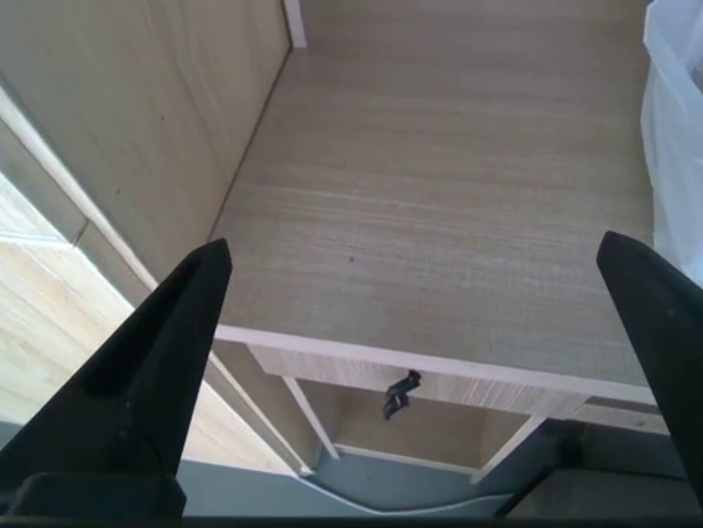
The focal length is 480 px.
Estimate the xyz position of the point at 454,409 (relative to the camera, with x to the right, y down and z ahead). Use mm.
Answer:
(194, 275, 887)

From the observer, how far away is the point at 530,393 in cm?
40.4

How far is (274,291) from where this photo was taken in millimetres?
362

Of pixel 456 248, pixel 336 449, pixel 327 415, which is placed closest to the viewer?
pixel 456 248

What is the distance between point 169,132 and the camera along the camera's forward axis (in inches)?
12.80

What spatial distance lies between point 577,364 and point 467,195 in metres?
0.16

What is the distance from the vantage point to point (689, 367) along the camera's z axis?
0.09 meters

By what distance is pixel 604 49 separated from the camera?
1.638ft

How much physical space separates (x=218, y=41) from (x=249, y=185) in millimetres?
115

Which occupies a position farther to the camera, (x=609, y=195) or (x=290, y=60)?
(x=290, y=60)

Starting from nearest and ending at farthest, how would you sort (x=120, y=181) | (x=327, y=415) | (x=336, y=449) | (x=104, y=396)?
1. (x=104, y=396)
2. (x=120, y=181)
3. (x=327, y=415)
4. (x=336, y=449)

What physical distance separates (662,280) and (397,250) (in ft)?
0.91

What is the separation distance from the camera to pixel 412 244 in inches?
14.92

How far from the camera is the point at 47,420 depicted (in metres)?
0.08

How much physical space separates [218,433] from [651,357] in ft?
2.03

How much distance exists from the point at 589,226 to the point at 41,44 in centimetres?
37.7

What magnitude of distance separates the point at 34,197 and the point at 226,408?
33.4 cm

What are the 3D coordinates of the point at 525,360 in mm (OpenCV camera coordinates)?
(120, 67, 325)

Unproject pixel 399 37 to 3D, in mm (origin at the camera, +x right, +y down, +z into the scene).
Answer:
(52, -250, 527)

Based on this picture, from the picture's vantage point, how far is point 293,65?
1.663ft

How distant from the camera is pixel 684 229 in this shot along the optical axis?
31.4 centimetres

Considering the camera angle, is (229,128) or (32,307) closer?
(32,307)

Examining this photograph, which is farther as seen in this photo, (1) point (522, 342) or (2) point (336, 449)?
(2) point (336, 449)
